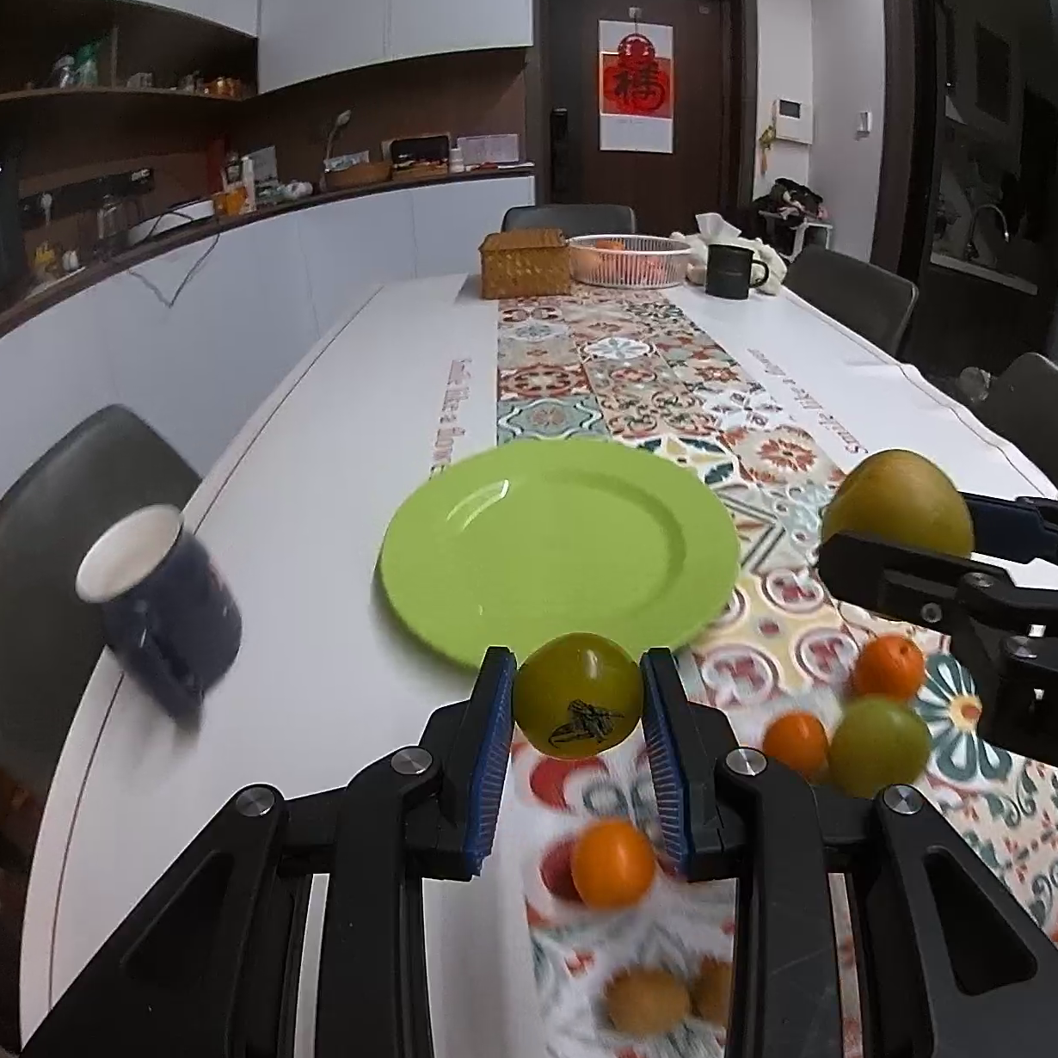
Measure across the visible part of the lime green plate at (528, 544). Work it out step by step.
Real size ≈ 21.6 cm
Edges: (380, 560), (737, 539)
Size in pixels = √((737 − 380)² + (560 − 539)²) = 358 px
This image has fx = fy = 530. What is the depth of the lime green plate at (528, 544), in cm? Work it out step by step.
Depth = focal length × real size / size in pixels = 530 × 21.6 / 358 = 32.0 cm
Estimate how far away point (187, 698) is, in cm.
21.0
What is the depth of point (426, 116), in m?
1.560
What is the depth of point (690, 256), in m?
0.933
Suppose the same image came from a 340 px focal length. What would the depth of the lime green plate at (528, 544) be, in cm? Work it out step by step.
Depth = focal length × real size / size in pixels = 340 × 21.6 / 358 = 20.5 cm
